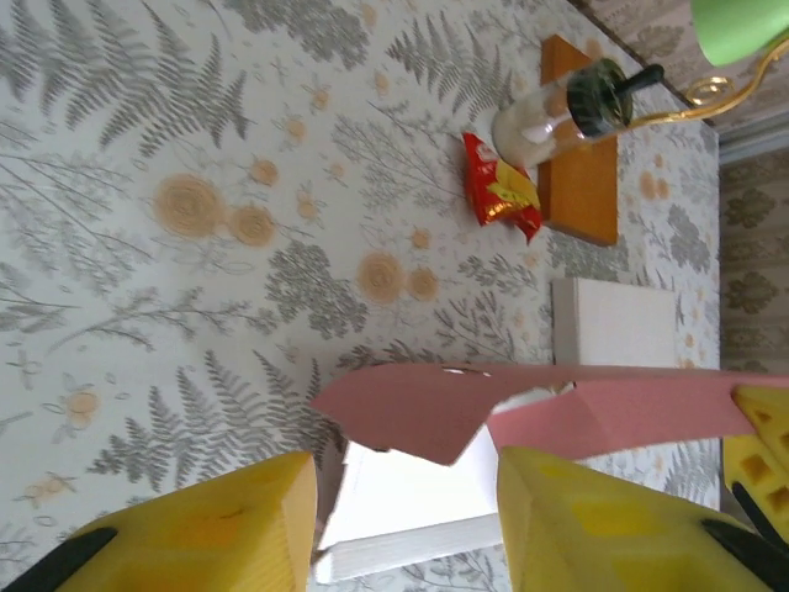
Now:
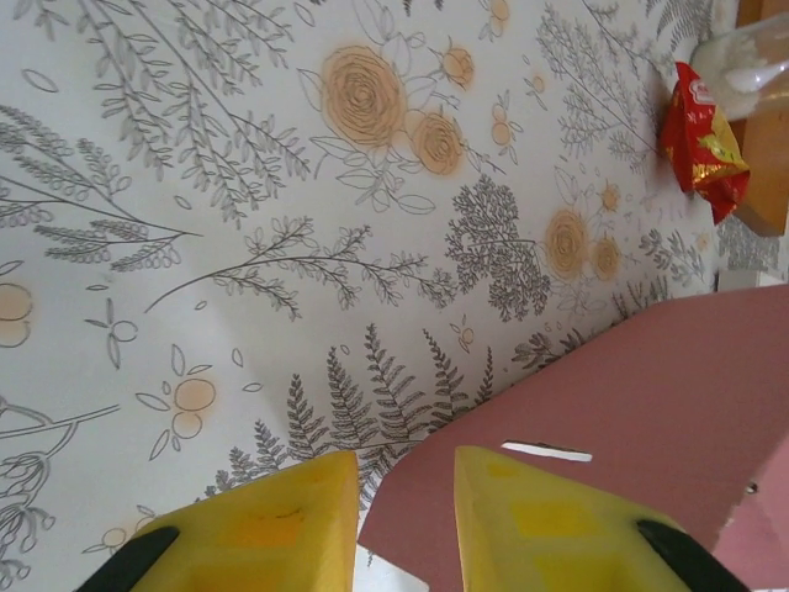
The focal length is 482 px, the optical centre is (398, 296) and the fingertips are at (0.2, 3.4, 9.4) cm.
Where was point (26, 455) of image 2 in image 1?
out of view
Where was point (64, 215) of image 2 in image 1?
out of view
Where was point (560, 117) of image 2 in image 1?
[361, 189]
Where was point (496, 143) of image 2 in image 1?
[302, 217]
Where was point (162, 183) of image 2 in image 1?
[51, 279]
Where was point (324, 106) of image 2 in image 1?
[159, 217]
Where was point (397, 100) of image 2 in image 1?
[215, 203]
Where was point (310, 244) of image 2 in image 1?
[157, 303]
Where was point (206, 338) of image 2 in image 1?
[88, 368]
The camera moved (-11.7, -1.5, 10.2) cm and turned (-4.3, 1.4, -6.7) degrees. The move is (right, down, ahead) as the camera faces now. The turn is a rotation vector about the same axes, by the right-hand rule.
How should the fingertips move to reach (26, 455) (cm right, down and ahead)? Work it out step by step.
In image 1: out of view, so can't triangulate
Estimated depth ≈ 13.3 cm
Right of the camera = (x − centre x) × depth ÷ focal length = (26 − 398) × 13.3 ÷ 482 = -10.3 cm
Down from the camera = (y − centre y) × depth ÷ focal length = (455 − 296) × 13.3 ÷ 482 = 4.4 cm
From the fingertips = (right, down, depth) − fingertips = (-10.3, 4.4, 13.3) − (0.2, 3.4, 9.4) = (-10.5, 1.0, 3.9) cm
Would closing now pinch that exact spot? no
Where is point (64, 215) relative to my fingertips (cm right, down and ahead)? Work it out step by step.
In image 1: out of view, so can't triangulate
Estimated depth ≈ 13.6 cm
Right of the camera ≈ -9.6 cm
Down from the camera ≈ -2.3 cm
From the fingertips = (right, down, depth) − fingertips = (-9.6, -2.3, 13.6) − (0.2, 3.4, 9.4) = (-9.8, -5.7, 4.2) cm
Would closing now pinch that exact spot? no
